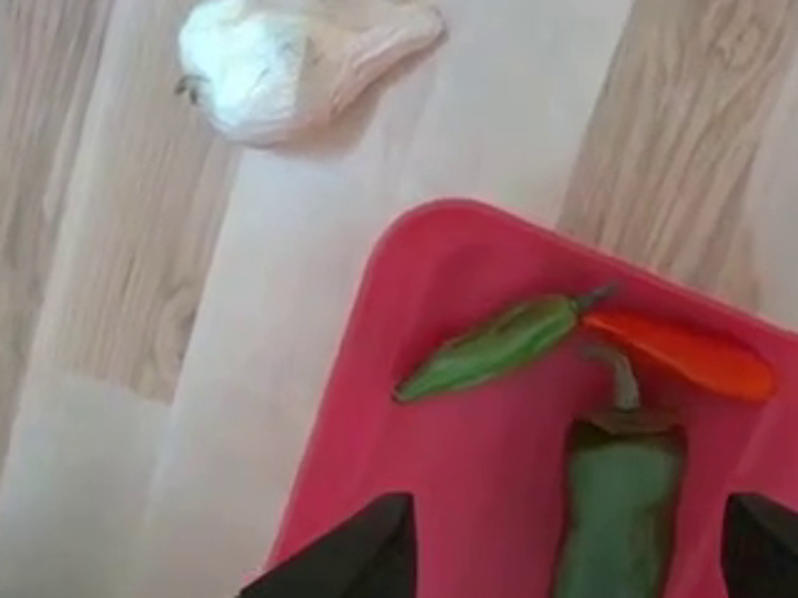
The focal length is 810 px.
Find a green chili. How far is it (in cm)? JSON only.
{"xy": [487, 347], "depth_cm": 22.3}
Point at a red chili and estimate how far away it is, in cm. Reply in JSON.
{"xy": [682, 355], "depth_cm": 22.5}
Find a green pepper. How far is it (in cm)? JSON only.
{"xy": [612, 589], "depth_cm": 21.7}
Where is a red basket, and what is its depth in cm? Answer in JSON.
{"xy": [467, 287], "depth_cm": 23.0}
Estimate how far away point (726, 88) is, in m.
0.220
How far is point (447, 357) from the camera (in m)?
0.223
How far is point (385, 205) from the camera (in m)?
0.228
